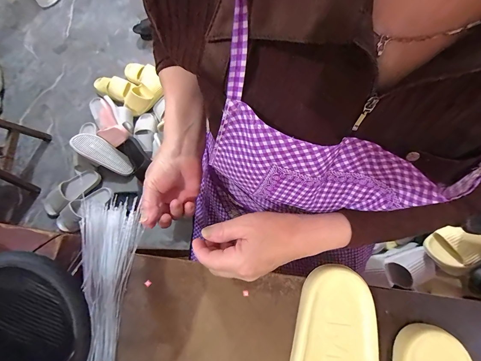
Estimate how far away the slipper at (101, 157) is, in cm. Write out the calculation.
Edges: (70, 138), (133, 172)
Actual size across the line of sight ≈ 33.4 cm
Size in the image = √((133 − 70)² + (172 − 138)²) = 72 px
Focal length ≈ 240 px
Distance from the camera = focal length × actual size / size in the image = 240 × 33.4 / 72 = 111.3 cm
